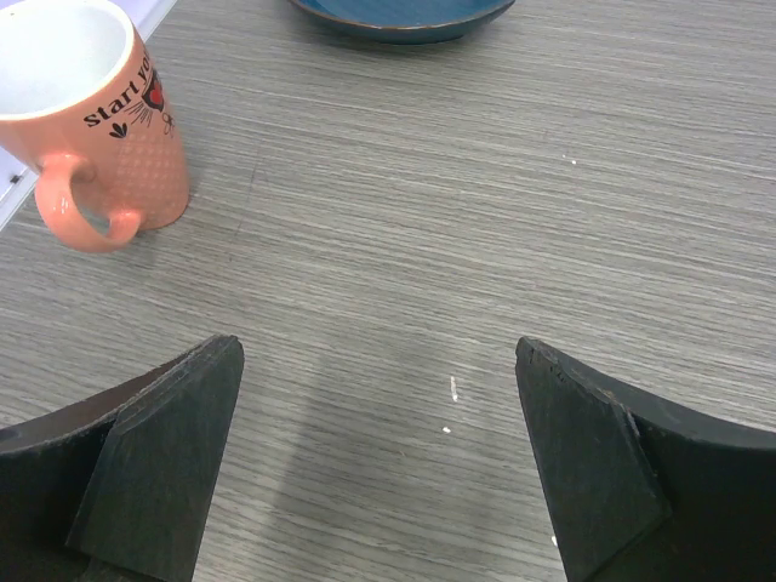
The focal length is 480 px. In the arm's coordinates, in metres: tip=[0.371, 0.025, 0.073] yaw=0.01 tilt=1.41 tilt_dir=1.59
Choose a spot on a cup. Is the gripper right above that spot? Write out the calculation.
Cup: at (87, 120)
Where the gripper would land: (384, 405)
Gap right in the image ≈ -0.104 m
Gap up in the image ≈ 0.081 m
Image right, in the arm's axes = (cos(yaw), sin(yaw)) = (cos(0.01), sin(0.01)) = (1.000, 0.010)
Image up, in the arm's axes = (-sin(yaw), cos(yaw)) = (-0.010, 1.000)
Move = gap right × image right + gap up × image up = -0.104 × (1.000, 0.010) + 0.081 × (-0.010, 1.000) = (-0.105, 0.080) m
New position = tip + move = (0.371, 0.025) + (-0.105, 0.080) = (0.266, 0.105) m
Distance to move = √((-0.105)² + 0.080²) = 0.132 m
Lined up (within 0.02 m)? 0.132 ≥ 0.02, so no
